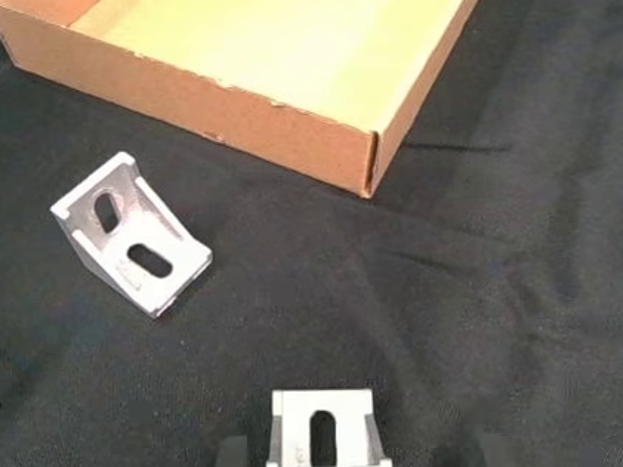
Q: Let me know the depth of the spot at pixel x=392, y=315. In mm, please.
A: 231 mm
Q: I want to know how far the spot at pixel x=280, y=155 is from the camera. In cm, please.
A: 26.6 cm
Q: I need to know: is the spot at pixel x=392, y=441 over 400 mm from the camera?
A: nope
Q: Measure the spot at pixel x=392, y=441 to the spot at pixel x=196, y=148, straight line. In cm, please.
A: 15.9 cm
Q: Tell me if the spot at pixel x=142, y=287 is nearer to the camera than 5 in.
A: nope
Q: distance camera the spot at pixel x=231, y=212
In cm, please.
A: 25.6 cm
